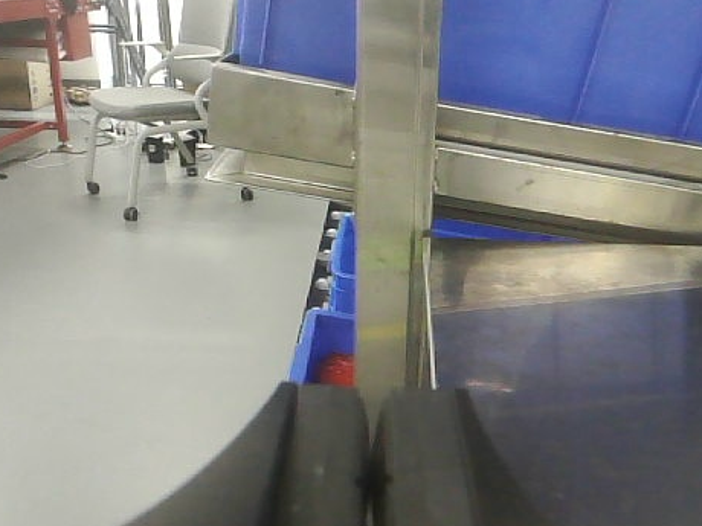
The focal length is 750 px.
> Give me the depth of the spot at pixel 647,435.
~13.8 inches.
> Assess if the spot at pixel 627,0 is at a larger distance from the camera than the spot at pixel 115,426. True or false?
False.
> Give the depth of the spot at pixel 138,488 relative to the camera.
~56.2 inches.
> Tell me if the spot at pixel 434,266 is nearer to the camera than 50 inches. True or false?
True.
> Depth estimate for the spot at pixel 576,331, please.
~17.9 inches.
